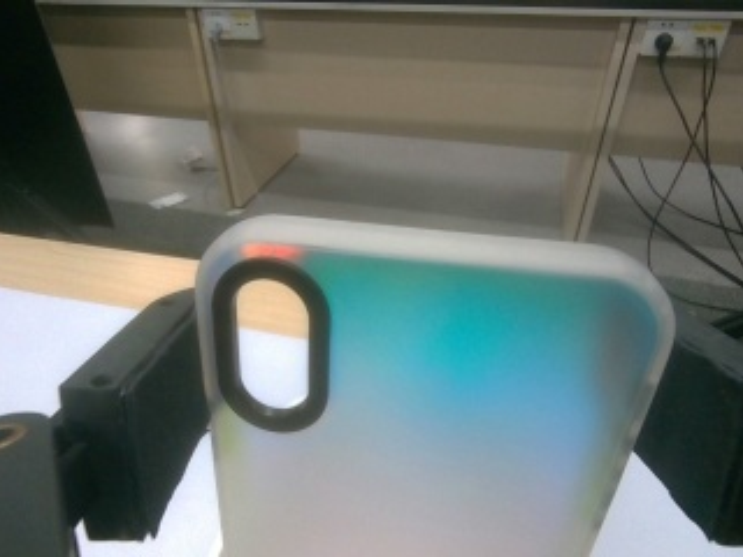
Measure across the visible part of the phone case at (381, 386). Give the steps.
Physical size ≈ 6.7 cm
Opposite edges: (207, 386), (653, 386)
Size in pixels = 653 − 207 = 446 px
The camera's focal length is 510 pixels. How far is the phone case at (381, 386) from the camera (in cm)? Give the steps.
Distance from the camera = focal length × physical size / size in pixels = 510 × 6.7 / 446 = 7.7 cm
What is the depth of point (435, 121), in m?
1.497
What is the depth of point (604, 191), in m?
1.902
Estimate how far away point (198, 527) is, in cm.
25.1
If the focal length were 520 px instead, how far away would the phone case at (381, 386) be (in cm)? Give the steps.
Distance from the camera = focal length × physical size / size in pixels = 520 × 6.7 / 446 = 7.8 cm
